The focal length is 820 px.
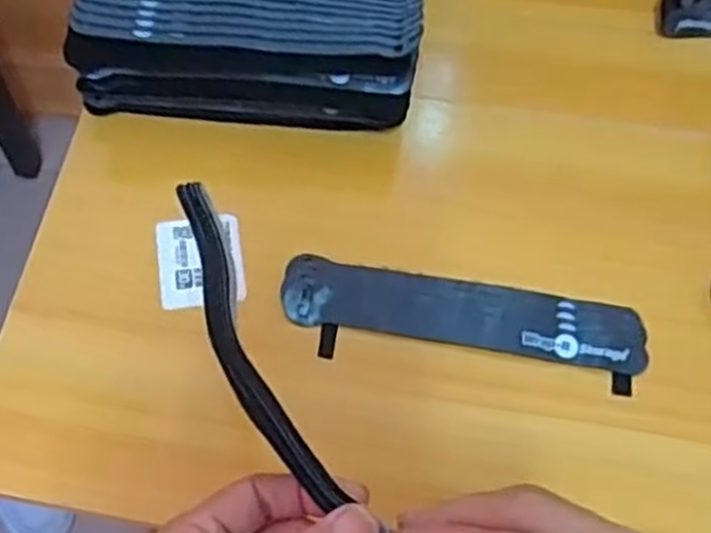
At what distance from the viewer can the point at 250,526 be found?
0.289 m

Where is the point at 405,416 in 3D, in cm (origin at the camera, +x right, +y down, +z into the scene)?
(2.7, 8.1, 44.5)

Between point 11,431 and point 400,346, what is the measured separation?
0.717ft

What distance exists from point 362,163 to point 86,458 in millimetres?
274

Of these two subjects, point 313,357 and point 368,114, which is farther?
point 368,114

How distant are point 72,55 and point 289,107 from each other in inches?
5.32

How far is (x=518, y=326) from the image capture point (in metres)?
0.469

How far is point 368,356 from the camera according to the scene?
46.2cm

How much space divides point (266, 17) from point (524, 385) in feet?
0.852

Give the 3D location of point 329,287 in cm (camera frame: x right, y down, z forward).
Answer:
(-1.5, 1.2, 47.2)

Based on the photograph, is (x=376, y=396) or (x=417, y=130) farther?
(x=417, y=130)

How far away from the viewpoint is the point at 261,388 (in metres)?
0.298

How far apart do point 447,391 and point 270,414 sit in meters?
0.183

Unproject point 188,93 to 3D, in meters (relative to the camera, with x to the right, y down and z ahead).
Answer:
(-0.105, -0.109, 0.513)

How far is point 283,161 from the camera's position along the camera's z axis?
0.561 metres

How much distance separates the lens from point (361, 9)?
1.598 ft

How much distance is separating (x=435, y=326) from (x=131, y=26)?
24.8 centimetres

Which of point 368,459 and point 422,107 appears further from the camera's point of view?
point 422,107

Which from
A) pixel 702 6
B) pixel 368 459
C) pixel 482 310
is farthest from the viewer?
pixel 702 6

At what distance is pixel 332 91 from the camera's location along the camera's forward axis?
1.629ft

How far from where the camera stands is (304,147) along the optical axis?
1.858 feet

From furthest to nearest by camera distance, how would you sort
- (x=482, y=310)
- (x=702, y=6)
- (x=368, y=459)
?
(x=702, y=6) → (x=482, y=310) → (x=368, y=459)

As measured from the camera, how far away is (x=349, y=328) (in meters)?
0.468
